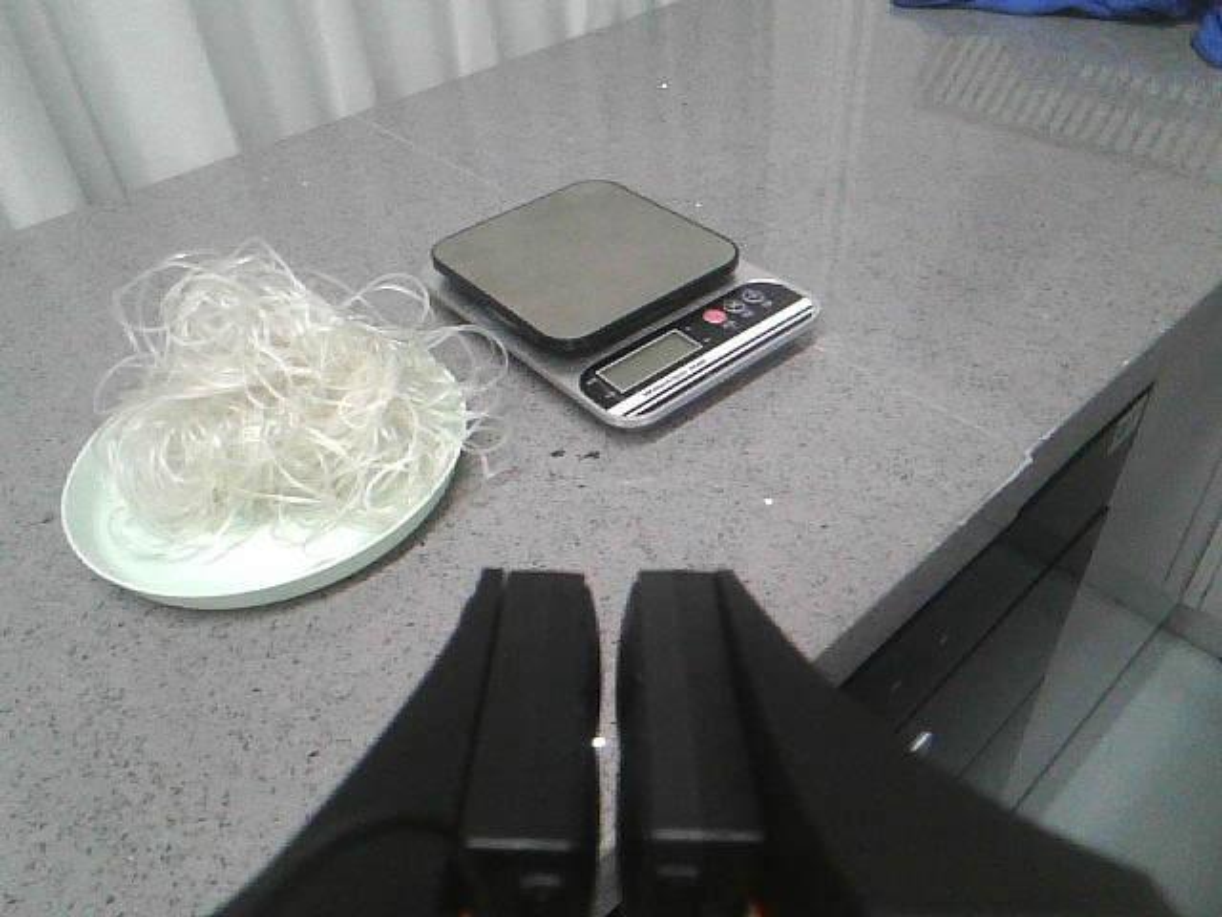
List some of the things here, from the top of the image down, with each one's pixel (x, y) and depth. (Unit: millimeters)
1. digital kitchen scale: [625, 304], 487 mm
2. white noodle pile: [251, 396], 404 mm
3. light green plate: [258, 570], 394 mm

